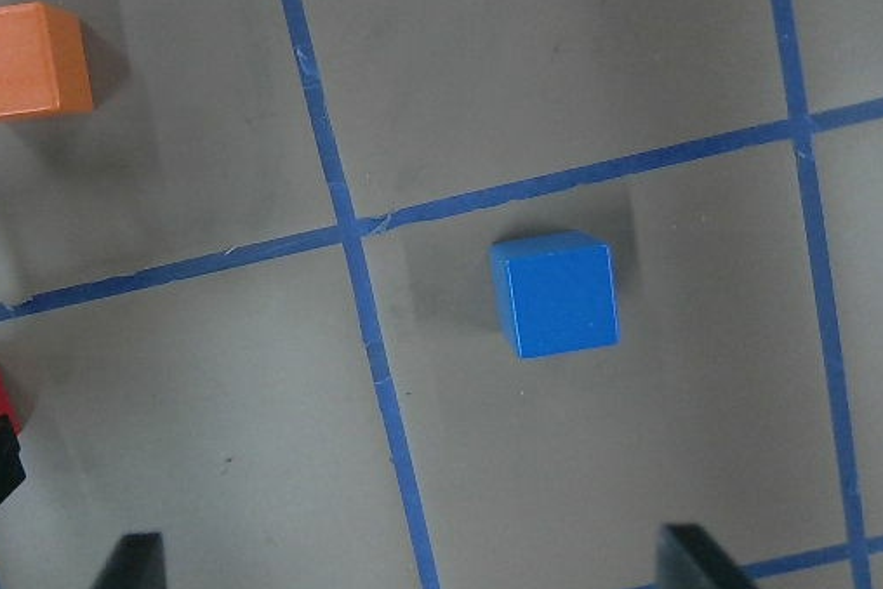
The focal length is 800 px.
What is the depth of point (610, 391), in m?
0.437
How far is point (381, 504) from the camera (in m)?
0.451
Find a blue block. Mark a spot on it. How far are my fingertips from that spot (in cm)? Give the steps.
Where the fingertips would meet: pixel (407, 551), depth ≈ 16.0 cm
Blue block: pixel (553, 280), depth ≈ 37.8 cm
Forward = object depth − fingertip depth = 37.8 − 16.0 = 21.8 cm
Right of the fingertips ≈ 8.4 cm
Down from the fingertips ≈ -4.6 cm
Total distance = √(forward² + right² + down²) = √(21.8² + 8.4² + (-4.6)²) = 23.8 cm
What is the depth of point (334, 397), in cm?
44.1
